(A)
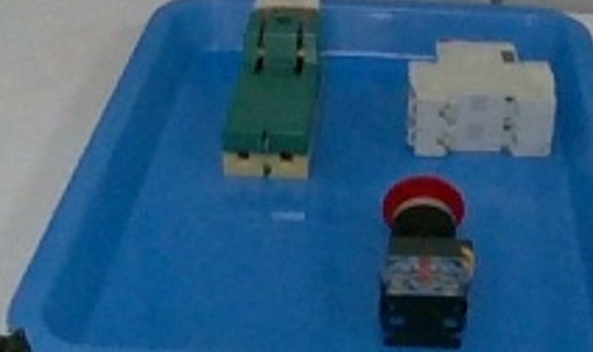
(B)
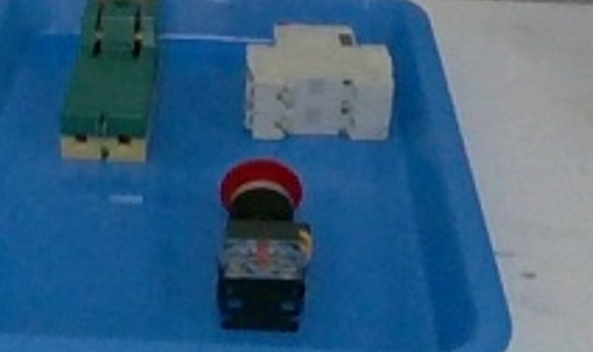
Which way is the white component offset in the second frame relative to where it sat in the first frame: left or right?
Left
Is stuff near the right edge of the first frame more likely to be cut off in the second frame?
No
